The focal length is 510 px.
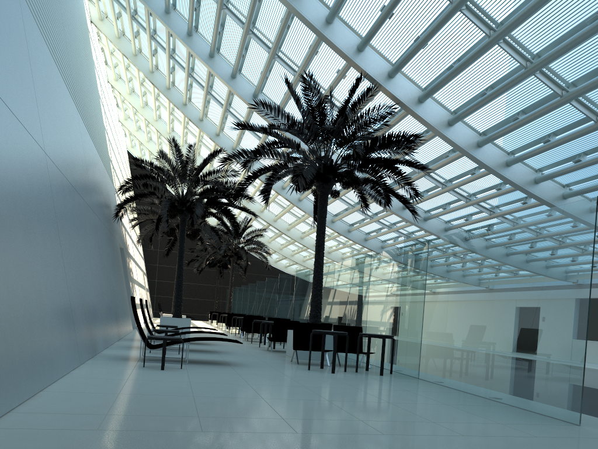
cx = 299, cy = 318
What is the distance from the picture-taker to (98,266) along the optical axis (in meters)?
11.9

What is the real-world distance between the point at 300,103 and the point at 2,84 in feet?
23.6

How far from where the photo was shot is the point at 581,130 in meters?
10.8

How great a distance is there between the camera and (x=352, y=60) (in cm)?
1216

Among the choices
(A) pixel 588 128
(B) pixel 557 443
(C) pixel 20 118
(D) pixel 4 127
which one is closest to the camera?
(B) pixel 557 443

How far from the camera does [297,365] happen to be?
1057 cm

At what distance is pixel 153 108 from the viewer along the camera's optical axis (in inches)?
1114

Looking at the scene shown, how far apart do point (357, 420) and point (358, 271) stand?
7.49m

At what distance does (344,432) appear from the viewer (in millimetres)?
4600

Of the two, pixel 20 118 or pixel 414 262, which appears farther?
pixel 414 262

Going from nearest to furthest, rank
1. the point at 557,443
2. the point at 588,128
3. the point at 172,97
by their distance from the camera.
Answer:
the point at 557,443, the point at 588,128, the point at 172,97

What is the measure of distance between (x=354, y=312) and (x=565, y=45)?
6645 millimetres

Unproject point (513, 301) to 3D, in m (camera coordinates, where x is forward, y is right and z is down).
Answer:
(7.15, 3.00, -0.24)

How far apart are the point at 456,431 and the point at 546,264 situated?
2877mm

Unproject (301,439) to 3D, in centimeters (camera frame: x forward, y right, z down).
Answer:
(424, 2, 100)

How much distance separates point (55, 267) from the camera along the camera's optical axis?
7.19 metres

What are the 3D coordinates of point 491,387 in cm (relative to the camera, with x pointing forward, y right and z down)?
(748, 283, 100)

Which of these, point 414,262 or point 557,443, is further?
point 414,262

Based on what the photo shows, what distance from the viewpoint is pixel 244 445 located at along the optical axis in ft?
12.8

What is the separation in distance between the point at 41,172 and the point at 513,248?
679 centimetres

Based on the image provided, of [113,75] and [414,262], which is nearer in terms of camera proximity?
[414,262]

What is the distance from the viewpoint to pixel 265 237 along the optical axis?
36303mm

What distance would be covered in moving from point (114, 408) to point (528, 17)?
30.6 ft
